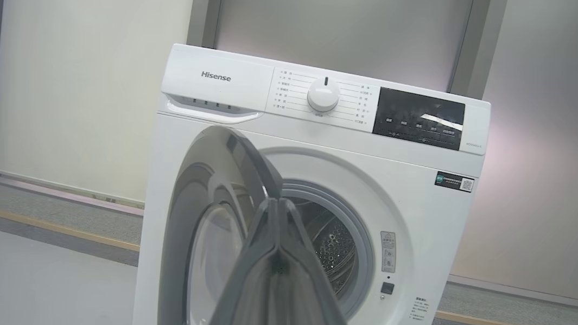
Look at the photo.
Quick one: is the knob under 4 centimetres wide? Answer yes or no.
no
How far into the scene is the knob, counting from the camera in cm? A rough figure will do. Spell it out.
forty-four centimetres
